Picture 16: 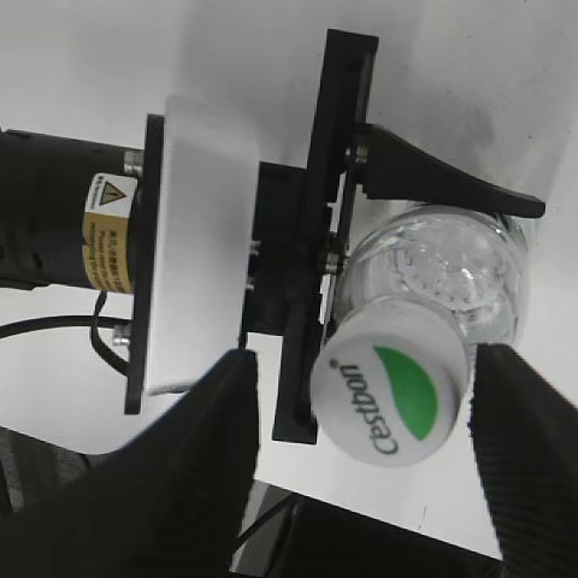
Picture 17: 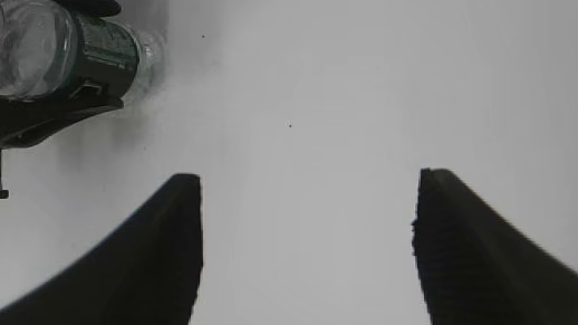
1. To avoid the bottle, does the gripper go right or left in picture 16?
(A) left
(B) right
A
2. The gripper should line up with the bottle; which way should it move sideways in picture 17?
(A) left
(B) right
A
